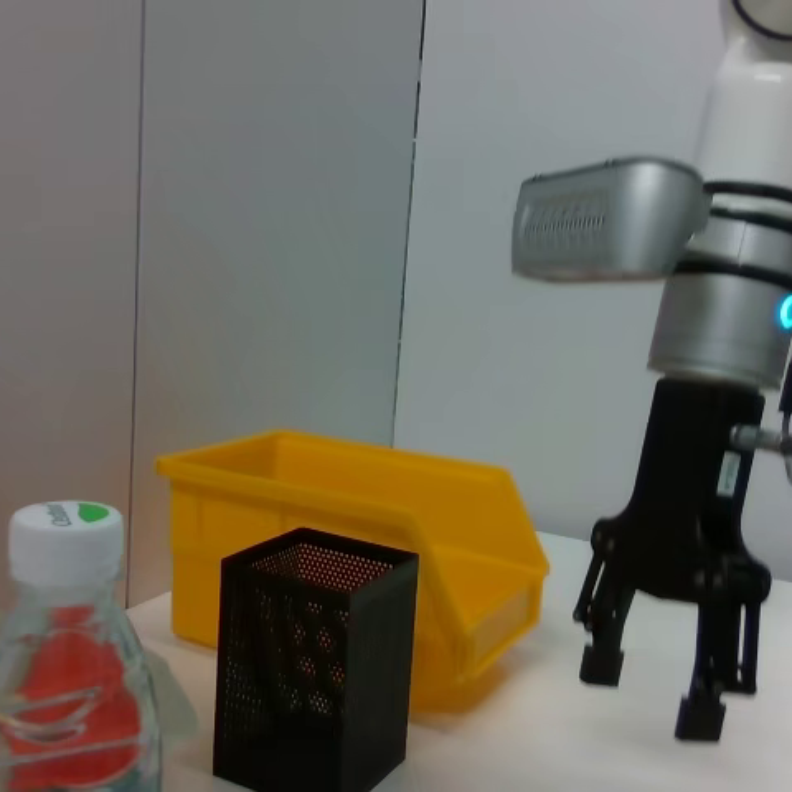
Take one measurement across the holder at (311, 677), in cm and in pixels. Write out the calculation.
Actual span ≈ 9.8 cm
Edges: (216, 656), (410, 666)
Span in pixels = √((410 - 216)² + (666 - 656)²) = 194 px
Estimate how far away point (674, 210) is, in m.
0.43
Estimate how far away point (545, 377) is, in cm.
97.3
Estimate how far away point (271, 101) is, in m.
0.78
